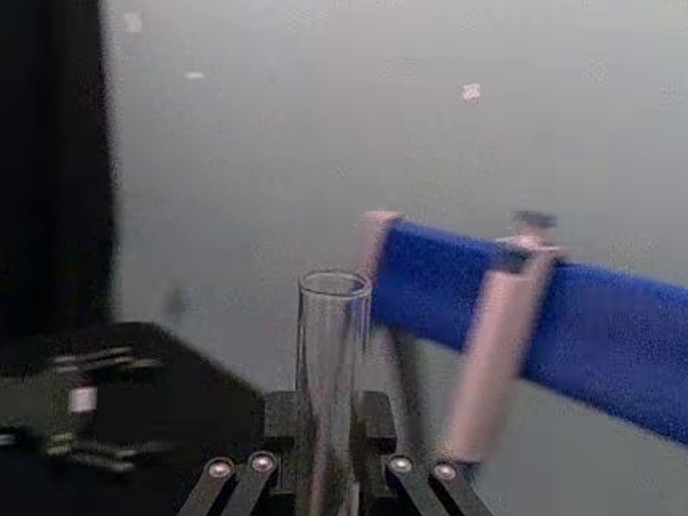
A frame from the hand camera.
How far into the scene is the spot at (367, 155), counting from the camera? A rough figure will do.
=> 0.59 m
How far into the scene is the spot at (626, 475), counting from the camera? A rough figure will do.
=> 0.45 m
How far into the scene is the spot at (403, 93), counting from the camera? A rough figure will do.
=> 0.55 m
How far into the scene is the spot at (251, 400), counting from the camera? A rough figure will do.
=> 0.74 m
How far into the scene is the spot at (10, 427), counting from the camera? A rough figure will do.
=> 0.40 m
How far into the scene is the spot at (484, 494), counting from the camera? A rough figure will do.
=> 0.54 m
